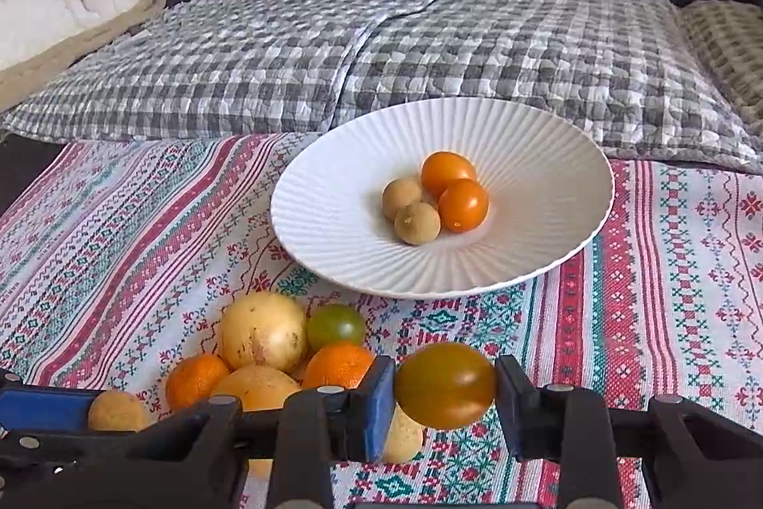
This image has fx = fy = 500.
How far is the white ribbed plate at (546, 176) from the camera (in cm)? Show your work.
Actual span ≈ 20.5 cm
Opposite edges: (270, 214), (612, 181)
Apparent span = √((612 − 270)² + (214 − 181)²) = 344 px
Depth = focal length × actual span ÷ apparent span = 500 × 20.5 ÷ 344 = 29.8 cm
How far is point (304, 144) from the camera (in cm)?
40.0
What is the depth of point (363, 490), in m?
0.195
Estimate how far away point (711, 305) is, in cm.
24.9
